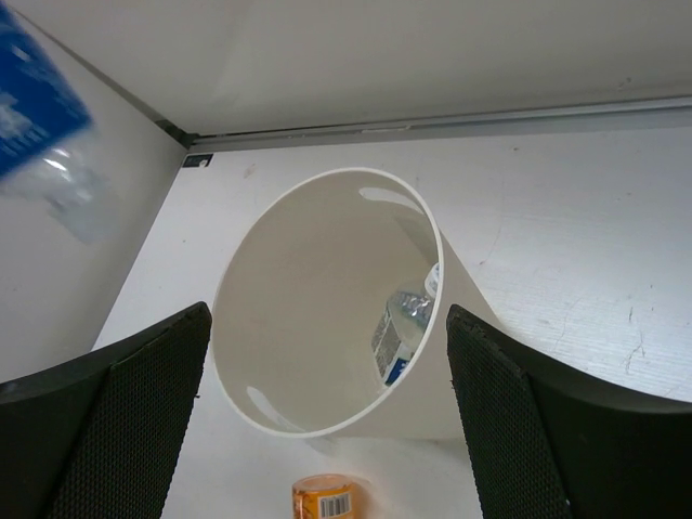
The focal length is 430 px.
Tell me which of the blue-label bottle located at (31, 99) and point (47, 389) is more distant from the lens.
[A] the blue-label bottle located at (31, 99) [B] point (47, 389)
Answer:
[A]
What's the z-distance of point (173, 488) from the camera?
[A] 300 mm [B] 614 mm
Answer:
[B]
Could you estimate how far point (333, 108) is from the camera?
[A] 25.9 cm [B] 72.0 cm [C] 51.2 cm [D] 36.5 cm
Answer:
[B]
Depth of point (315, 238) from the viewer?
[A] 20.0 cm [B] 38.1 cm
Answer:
[B]
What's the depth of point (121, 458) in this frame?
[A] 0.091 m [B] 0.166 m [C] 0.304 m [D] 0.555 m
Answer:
[A]
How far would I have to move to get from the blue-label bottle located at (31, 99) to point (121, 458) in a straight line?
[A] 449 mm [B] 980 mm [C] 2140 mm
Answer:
[B]
